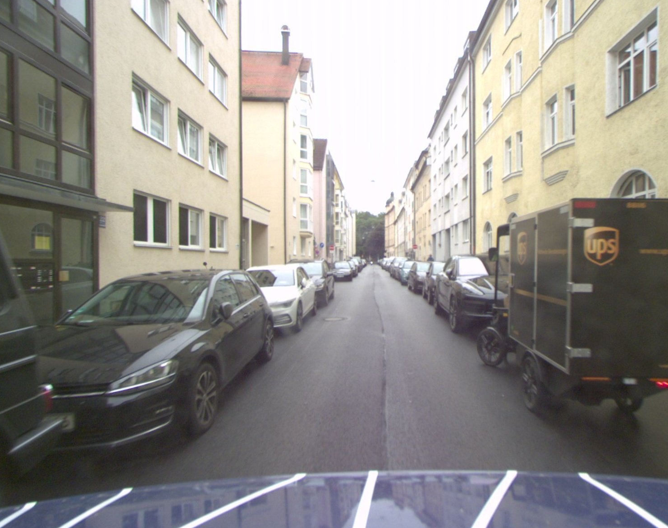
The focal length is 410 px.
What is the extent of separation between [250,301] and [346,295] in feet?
41.7

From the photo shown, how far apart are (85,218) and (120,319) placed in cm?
416

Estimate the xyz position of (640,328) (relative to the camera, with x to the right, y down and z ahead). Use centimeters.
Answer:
(229, 48, 283)

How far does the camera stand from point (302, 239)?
33.2 m

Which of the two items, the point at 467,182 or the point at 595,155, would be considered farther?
the point at 467,182

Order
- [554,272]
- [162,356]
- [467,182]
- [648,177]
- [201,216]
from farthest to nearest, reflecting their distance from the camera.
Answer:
1. [467,182]
2. [201,216]
3. [648,177]
4. [162,356]
5. [554,272]

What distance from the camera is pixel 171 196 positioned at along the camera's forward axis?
11.9 meters

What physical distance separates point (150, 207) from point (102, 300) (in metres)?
6.79

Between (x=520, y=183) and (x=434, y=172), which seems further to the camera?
(x=434, y=172)

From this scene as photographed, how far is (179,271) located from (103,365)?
9.29 meters

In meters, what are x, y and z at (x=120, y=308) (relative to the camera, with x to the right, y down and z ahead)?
(-2.62, 0.55, 5.42)

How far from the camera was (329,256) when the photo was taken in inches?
2033

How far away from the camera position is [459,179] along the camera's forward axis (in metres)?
27.3

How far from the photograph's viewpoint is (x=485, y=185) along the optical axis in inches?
847

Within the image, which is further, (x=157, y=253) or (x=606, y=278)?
(x=157, y=253)

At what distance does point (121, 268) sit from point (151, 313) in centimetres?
439

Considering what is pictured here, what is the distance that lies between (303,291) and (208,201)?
6610 millimetres

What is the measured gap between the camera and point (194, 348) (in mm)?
4105

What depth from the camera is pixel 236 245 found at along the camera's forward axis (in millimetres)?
17188

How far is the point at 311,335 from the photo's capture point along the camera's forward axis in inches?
363

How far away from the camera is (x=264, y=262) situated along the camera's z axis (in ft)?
74.3

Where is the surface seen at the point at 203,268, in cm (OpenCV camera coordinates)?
(-372, 13, 1245)

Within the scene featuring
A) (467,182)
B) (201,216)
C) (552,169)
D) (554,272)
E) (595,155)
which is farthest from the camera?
(467,182)
